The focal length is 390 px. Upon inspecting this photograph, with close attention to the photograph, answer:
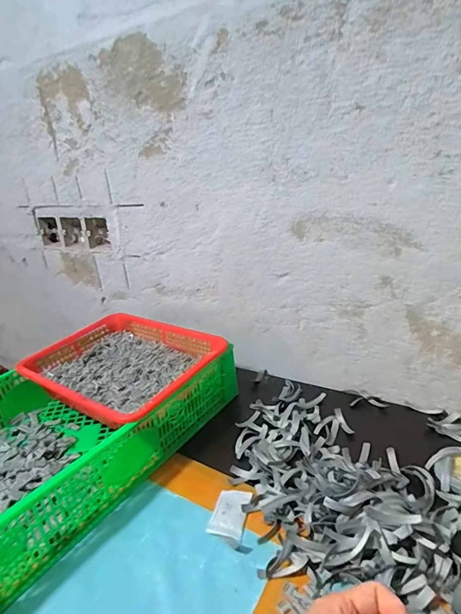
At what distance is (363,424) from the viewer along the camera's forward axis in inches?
23.22

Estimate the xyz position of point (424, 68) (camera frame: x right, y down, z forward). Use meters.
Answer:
(0.230, -0.284, 0.463)

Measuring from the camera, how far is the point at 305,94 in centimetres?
54.0

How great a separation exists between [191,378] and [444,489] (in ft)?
1.15

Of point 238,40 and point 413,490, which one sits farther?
point 238,40

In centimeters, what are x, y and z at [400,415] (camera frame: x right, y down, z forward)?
(26.6, 17.1, 61.0)

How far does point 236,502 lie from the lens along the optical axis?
0.47 meters

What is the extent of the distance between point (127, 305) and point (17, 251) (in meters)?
0.39

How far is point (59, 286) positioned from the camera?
3.311 ft

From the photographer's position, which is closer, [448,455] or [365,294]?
[448,455]

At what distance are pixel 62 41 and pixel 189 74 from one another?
13.18 inches

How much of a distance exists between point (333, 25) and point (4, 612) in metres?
0.75

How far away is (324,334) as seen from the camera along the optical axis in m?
0.66

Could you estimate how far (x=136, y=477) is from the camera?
1.723 feet

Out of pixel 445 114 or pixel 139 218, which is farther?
pixel 139 218

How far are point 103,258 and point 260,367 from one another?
429 millimetres

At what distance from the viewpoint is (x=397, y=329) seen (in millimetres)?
594

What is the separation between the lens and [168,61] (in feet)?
2.03

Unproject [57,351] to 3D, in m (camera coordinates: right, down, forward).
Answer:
(-0.311, 0.080, 0.699)

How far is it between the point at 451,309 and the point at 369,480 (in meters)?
0.27

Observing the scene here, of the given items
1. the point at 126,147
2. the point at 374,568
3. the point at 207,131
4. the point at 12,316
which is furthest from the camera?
the point at 12,316

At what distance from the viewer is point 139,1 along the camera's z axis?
0.61 meters

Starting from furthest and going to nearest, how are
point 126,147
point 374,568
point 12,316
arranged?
1. point 12,316
2. point 126,147
3. point 374,568
